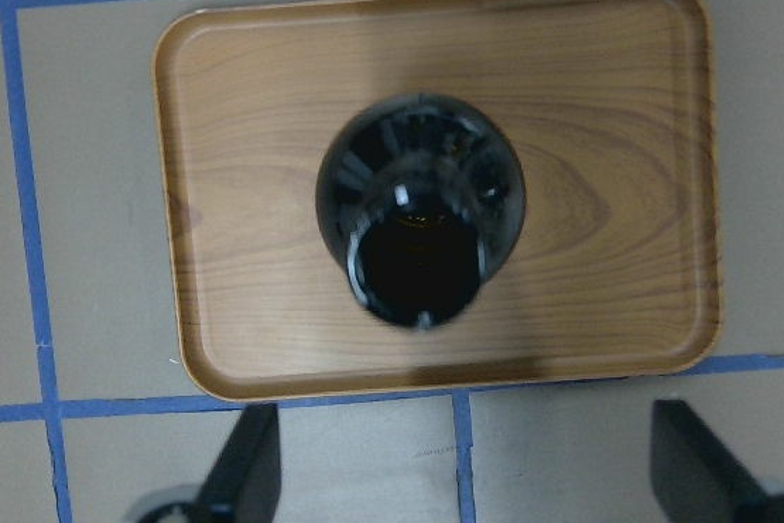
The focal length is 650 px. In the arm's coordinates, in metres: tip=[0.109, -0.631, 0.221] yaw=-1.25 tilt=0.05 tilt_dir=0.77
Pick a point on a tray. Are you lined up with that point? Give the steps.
Tray: pixel (591, 71)
Going straight down, the gripper lands at: (441, 262)
Gap right in the picture ≈ 0.087 m
Gap up in the picture ≈ 0.109 m
Picture right, in the arm's axes = (cos(yaw), sin(yaw)) = (cos(-1.25), sin(-1.25)) = (0.315, -0.949)
Picture up, in the arm's axes = (-sin(yaw), cos(yaw)) = (0.949, 0.315)
Move = gap right * picture right + gap up * picture up = 0.087 * (0.315, -0.949) + 0.109 * (0.949, 0.315) = (0.131, -0.048) m
Goal = tip + move = (0.109, -0.631) + (0.131, -0.048) = (0.240, -0.679) m
Distance to move = sqrt(0.131^2 + (-0.048)^2) = 0.140 m
Lined up (within 0.02 m)? 0.140 >= 0.02, so no
